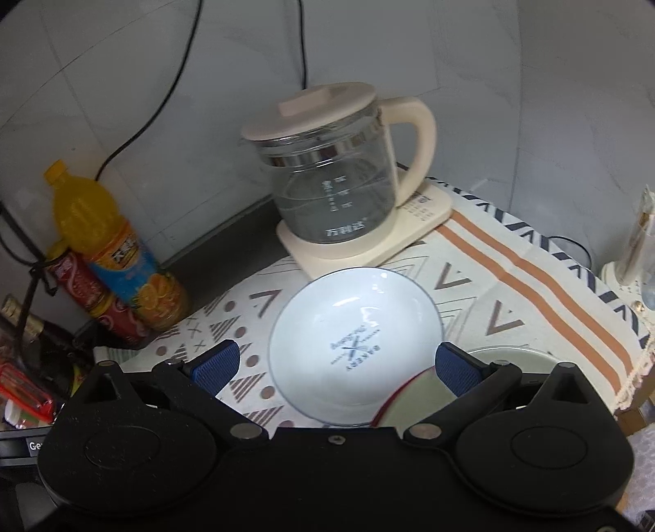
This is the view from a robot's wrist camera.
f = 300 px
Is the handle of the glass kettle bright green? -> No, it's cream-coloured.
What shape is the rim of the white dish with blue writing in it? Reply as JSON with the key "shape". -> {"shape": "round"}
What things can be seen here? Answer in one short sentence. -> There is a glass kettle on a base, some white dishes, a patterned cloth, an orange drink bottle, red cans, black cables and a black gripper.
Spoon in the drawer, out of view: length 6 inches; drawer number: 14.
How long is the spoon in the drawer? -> 6 inches
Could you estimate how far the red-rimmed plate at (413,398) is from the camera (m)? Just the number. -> 0.169
